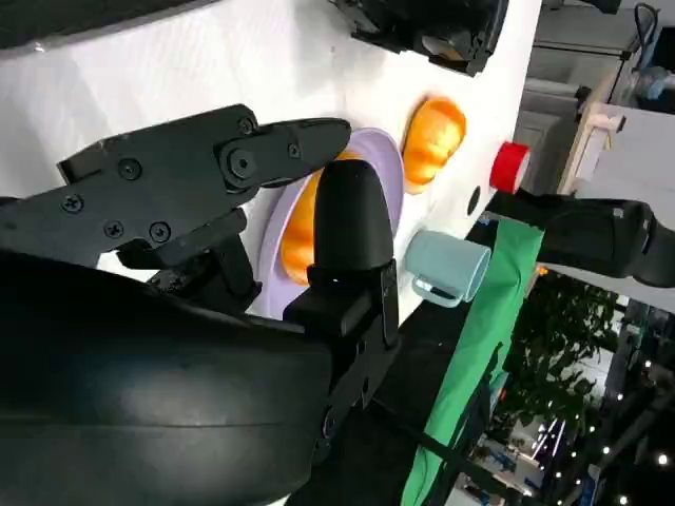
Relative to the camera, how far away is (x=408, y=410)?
0.812 meters

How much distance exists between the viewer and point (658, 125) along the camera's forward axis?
70.47 inches

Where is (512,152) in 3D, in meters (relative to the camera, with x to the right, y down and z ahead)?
(0.324, -0.196, 0.765)

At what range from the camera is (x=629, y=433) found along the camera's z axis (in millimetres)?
4054

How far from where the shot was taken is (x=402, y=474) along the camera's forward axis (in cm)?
73.7

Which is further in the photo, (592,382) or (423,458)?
(592,382)

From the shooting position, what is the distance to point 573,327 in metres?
3.525

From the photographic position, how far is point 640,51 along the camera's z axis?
2085 millimetres

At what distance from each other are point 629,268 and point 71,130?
150.3 cm

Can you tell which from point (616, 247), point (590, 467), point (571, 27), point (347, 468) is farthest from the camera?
point (590, 467)

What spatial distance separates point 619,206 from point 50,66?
1.586m

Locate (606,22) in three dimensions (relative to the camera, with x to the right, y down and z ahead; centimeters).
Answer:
(141.3, -123.6, 214.9)

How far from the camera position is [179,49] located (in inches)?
7.47

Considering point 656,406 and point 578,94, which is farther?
point 656,406

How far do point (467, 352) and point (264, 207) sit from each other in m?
0.752

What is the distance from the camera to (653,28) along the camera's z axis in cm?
211.3

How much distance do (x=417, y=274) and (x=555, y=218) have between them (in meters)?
1.028

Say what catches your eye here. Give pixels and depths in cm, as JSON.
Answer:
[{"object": "plate", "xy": [389, 158], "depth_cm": 37.2}, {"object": "mug", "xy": [448, 265], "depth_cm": 52.4}]
